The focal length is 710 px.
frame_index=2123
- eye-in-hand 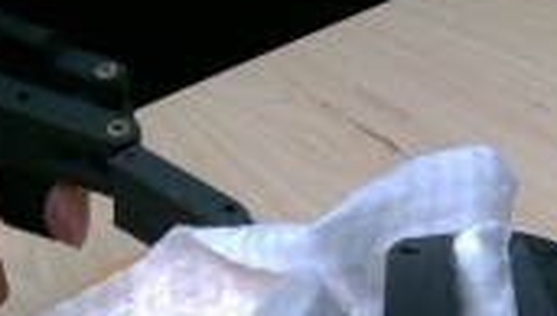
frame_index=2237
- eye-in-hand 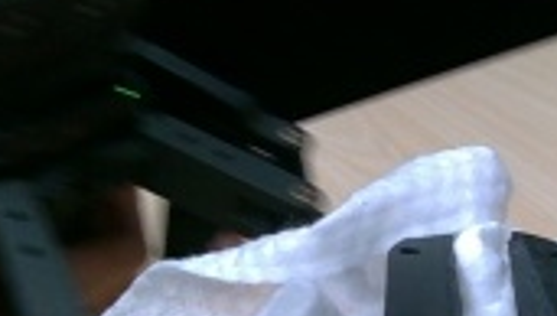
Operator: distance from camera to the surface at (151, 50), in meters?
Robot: 0.207
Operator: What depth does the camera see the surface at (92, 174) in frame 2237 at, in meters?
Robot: 0.191
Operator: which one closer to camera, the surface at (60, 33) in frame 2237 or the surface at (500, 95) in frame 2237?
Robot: surface at (60, 33) in frame 2237
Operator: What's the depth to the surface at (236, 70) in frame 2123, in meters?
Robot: 0.552
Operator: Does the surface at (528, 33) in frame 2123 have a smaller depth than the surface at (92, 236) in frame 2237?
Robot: No.
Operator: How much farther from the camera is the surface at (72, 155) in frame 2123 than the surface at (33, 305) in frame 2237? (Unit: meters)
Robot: 0.041
